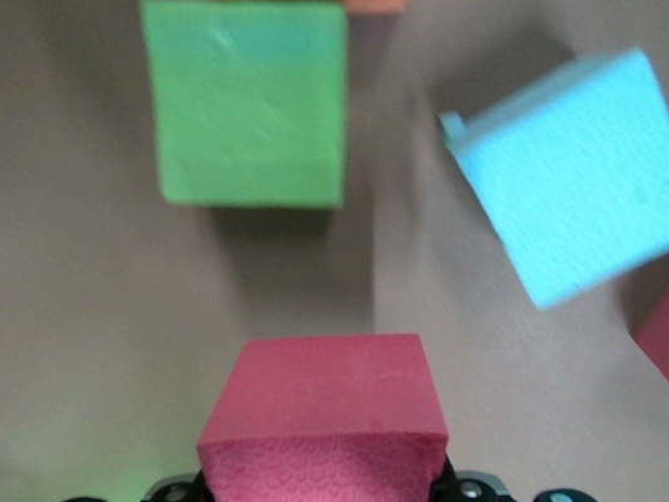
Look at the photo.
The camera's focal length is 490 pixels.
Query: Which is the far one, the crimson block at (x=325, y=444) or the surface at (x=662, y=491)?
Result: The surface at (x=662, y=491).
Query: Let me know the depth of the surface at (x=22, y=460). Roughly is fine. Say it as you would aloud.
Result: Three hundred millimetres.
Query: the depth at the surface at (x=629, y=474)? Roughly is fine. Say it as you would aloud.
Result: Two hundred forty-five millimetres.
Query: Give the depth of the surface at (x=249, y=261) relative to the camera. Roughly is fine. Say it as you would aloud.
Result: Two hundred thirty-one millimetres.
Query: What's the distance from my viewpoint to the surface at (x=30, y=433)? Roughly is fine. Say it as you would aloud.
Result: Two hundred ninety-one millimetres.
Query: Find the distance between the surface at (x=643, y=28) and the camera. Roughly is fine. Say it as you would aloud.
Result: One hundred eighty-one millimetres.
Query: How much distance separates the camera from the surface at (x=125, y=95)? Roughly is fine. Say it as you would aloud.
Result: Two hundred seventeen millimetres.
